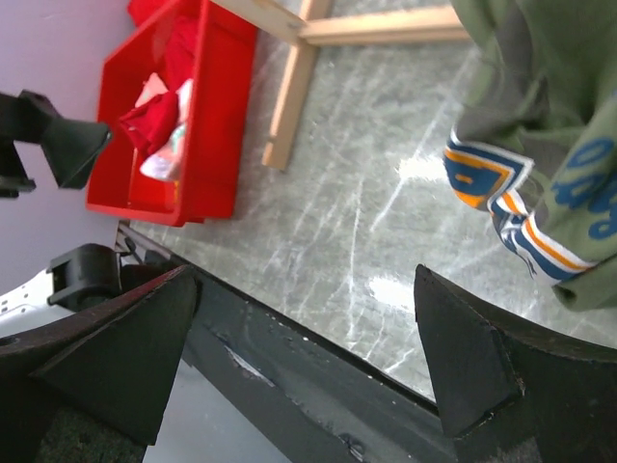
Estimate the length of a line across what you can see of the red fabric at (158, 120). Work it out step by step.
Physical size ≈ 8.4 cm
Opposite edges: (131, 139), (178, 107)
Size in the image = √((178 − 131)² + (139 − 107)²) = 57 px
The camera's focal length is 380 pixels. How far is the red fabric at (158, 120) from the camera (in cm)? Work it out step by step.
Distance from the camera = focal length × physical size ÷ size in the image = 380 × 8.4 ÷ 57 = 56.0 cm
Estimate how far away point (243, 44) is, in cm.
46.0
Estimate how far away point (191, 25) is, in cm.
51.4
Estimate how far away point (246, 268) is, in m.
0.446
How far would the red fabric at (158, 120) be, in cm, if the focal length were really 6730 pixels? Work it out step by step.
Distance from the camera = focal length × physical size ÷ size in the image = 6730 × 8.4 ÷ 57 = 991.8 cm
